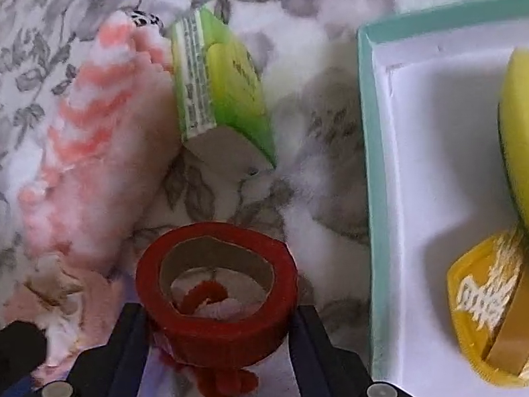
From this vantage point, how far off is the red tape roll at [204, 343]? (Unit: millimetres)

109 millimetres

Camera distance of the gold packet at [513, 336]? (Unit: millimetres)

92 millimetres

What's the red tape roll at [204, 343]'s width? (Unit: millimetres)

47 millimetres

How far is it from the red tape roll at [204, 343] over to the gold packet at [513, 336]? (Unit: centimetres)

9.1 centimetres

